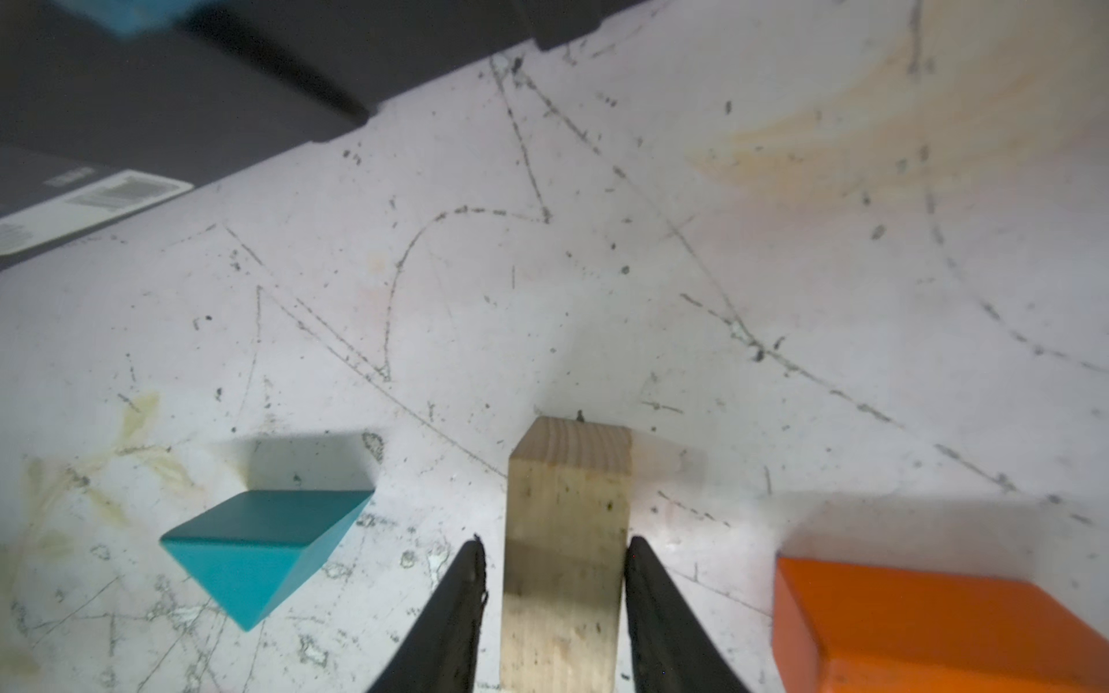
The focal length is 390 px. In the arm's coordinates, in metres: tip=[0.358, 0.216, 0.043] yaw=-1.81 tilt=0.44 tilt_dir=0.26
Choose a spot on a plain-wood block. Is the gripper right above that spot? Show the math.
Plain-wood block: at (568, 540)
Where the gripper would land: (551, 562)
Error right in the image ≈ 0.004 m
Error up in the image ≈ 0.007 m
Image right, in the arm's axes = (cos(yaw), sin(yaw)) = (cos(-1.81), sin(-1.81)) = (-0.237, -0.972)
Image up, in the arm's axes = (-sin(yaw), cos(yaw)) = (0.972, -0.237)
Move = error right × image right + error up × image up = 0.004 × (-0.237, -0.972) + 0.007 × (0.972, -0.237) = (0.006, -0.006) m
Goal = tip + move = (0.358, 0.216) + (0.006, -0.006) = (0.364, 0.210) m
Length of the move = √(0.006² + (-0.006)²) = 0.008 m
Lined up (within 0.02 m)? 0.008 < 0.02, so yes
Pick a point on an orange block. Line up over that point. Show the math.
Orange block: at (936, 623)
Where the gripper would land: (551, 562)
Error right in the image ≈ 0.087 m
Error up in the image ≈ -0.009 m
Image right, in the arm's axes = (cos(yaw), sin(yaw)) = (cos(-1.81), sin(-1.81)) = (-0.237, -0.972)
Image up, in the arm's axes = (-sin(yaw), cos(yaw)) = (0.972, -0.237)
Move = error right × image right + error up × image up = 0.087 × (-0.237, -0.972) + (-0.009) × (0.972, -0.237) = (-0.029, -0.082) m
Goal = tip + move = (0.358, 0.216) + (-0.029, -0.082) = (0.329, 0.134) m
Length of the move = √((-0.029)² + (-0.082)²) = 0.087 m
Lined up before moving (within 0.02 m)? 0.087 ≥ 0.02, so no
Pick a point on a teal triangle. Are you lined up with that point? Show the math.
Teal triangle: at (264, 546)
Where the gripper would land: (551, 562)
Error right in the image ≈ -0.084 m
Error up in the image ≈ -0.006 m, after correcting for the viewing angle (in raw pixels, the point is above the landing spot)
Image right, in the arm's axes = (cos(yaw), sin(yaw)) = (cos(-1.81), sin(-1.81)) = (-0.237, -0.972)
Image up, in the arm's axes = (-sin(yaw), cos(yaw)) = (0.972, -0.237)
Move = error right × image right + error up × image up = -0.084 × (-0.237, -0.972) + (-0.006) × (0.972, -0.237) = (0.014, 0.083) m
Goal = tip + move = (0.358, 0.216) + (0.014, 0.083) = (0.372, 0.299) m
Length of the move = √(0.014² + 0.083²) = 0.084 m
Lined up (within 0.02 m)? 0.084 ≥ 0.02, so no
